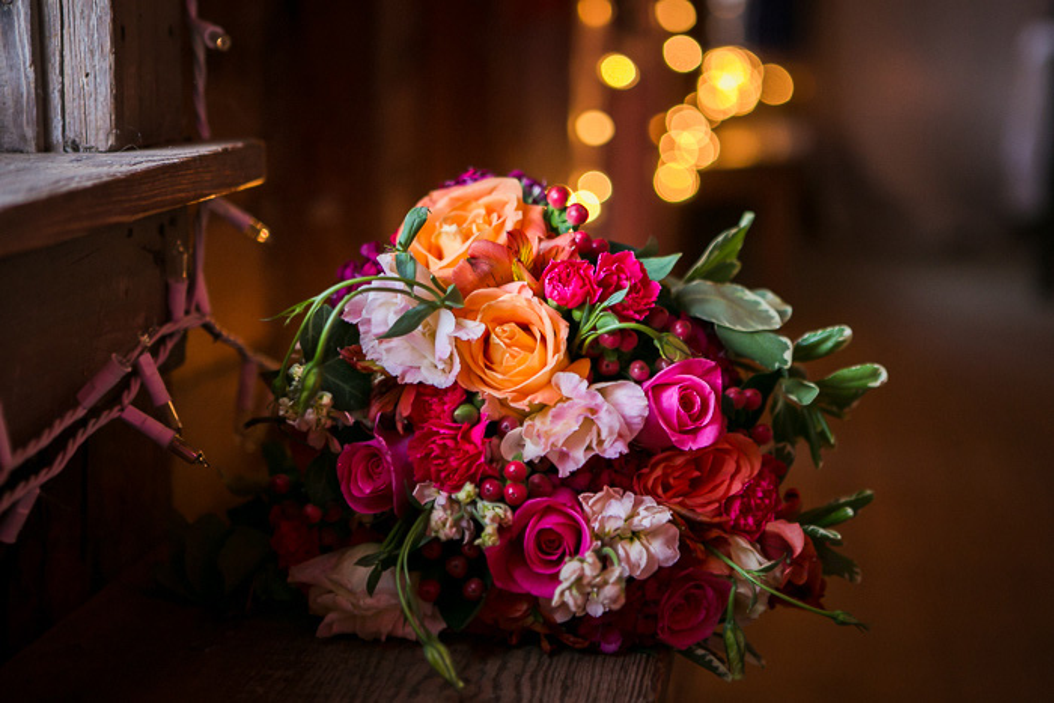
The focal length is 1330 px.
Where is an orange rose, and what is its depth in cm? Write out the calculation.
Pixel: (472, 222)
Endpoints: (410, 247), (538, 205)
Apparent span = sqrt((538 - 410)^2 + (247 - 205)^2) = 135 px
True span ≈ 7.2 cm
Distance = focal length * true span / apparent span = 1330 * 7.2 / 135 = 70.9 cm
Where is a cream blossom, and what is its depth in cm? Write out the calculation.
Pixel: (354, 598)
Endpoints: (292, 568), (435, 633)
Apparent span = sqrt((435 - 292)^2 + (633 - 568)^2) = 157 px
True span ≈ 8.1 cm
Distance = focal length * true span / apparent span = 1330 * 8.1 / 157 = 68.6 cm
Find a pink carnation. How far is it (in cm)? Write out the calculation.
Pixel: (447, 453)
Endpoints: (410, 458), (482, 450)
Apparent span = sqrt((482 - 410)^2 + (458 - 450)^2) = 72 px
True span ≈ 3.6 cm
Distance = focal length * true span / apparent span = 1330 * 3.6 / 72 = 66.5 cm
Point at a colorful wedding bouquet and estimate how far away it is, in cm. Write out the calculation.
Pixel: (551, 437)
Endpoints: (276, 401), (868, 496)
Apparent span = sqrt((868 - 276)^2 + (496 - 401)^2) = 600 px
True span ≈ 30.1 cm
Distance = focal length * true span / apparent span = 1330 * 30.1 / 600 = 66.7 cm
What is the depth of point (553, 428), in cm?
64.1
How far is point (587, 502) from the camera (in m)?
0.650
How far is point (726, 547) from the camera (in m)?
0.676
